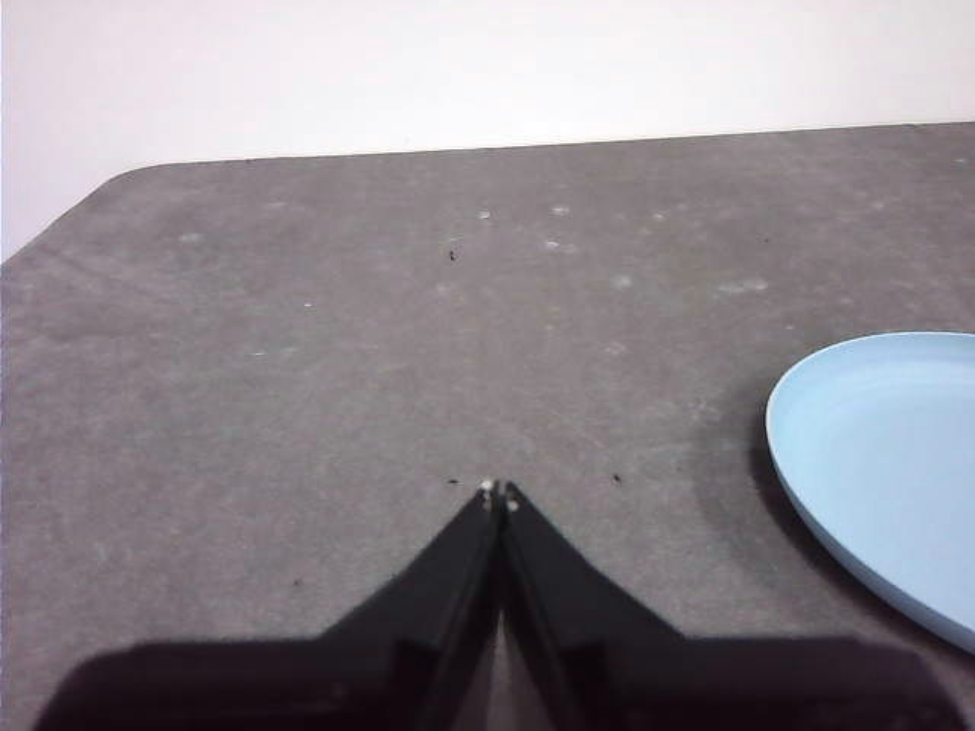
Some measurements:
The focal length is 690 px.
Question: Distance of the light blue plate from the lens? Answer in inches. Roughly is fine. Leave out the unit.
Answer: 13

